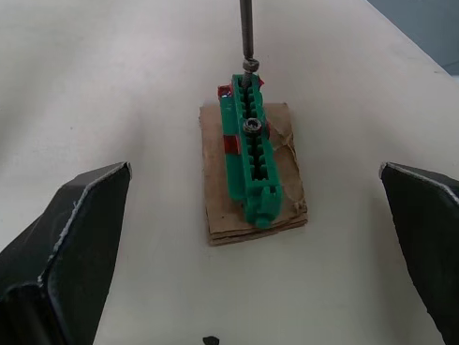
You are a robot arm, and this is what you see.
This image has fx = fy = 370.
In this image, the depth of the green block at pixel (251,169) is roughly 9 cm.
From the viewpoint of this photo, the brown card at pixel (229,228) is 10 cm away.
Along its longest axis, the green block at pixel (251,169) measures 5 cm.
